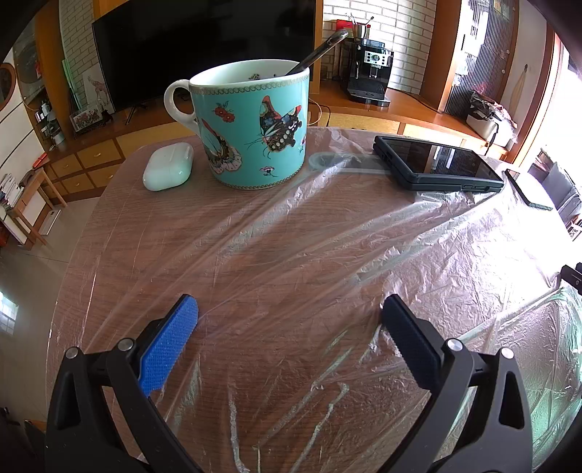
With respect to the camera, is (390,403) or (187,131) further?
(187,131)

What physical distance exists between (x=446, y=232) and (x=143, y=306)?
0.213m

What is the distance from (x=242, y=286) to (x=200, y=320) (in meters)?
0.030

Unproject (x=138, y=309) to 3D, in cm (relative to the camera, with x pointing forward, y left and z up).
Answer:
(10.7, 9.0, -4.3)

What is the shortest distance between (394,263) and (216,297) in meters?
0.106

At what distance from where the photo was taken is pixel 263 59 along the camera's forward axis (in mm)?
142

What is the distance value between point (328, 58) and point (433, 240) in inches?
58.63

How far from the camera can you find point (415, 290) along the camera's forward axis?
115 millimetres

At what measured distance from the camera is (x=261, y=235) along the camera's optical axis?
0.451ft

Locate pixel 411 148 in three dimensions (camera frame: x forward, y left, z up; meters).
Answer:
(0.177, -0.116, 0.084)

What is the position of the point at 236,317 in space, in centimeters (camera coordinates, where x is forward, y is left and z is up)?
(10.8, 2.7, -4.1)

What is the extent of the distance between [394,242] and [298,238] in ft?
0.207

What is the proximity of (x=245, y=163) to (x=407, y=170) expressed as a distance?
0.122 metres

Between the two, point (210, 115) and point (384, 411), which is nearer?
point (384, 411)

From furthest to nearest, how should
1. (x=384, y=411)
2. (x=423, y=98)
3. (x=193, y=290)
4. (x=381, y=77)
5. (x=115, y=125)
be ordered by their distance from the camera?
(x=423, y=98) → (x=115, y=125) → (x=381, y=77) → (x=193, y=290) → (x=384, y=411)

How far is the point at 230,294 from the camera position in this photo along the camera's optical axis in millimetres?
115

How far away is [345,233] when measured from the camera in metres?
0.138

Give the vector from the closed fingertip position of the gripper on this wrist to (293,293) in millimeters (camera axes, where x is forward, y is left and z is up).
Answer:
(-15, -3, 5)

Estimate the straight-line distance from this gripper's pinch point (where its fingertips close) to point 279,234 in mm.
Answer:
38

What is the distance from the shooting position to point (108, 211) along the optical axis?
15.3cm

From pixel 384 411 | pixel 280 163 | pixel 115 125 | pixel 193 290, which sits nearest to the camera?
pixel 384 411

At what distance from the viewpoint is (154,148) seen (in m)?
0.208

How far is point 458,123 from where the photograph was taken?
0.982 meters

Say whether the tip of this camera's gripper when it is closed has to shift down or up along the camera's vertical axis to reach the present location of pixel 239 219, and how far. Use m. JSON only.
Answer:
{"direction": "up", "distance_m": 0.047}

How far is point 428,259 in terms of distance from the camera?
0.127 m

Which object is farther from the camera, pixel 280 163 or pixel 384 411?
pixel 280 163

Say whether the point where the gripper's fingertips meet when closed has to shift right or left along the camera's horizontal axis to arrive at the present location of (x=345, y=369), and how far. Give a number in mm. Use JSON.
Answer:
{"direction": "right", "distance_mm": 28}
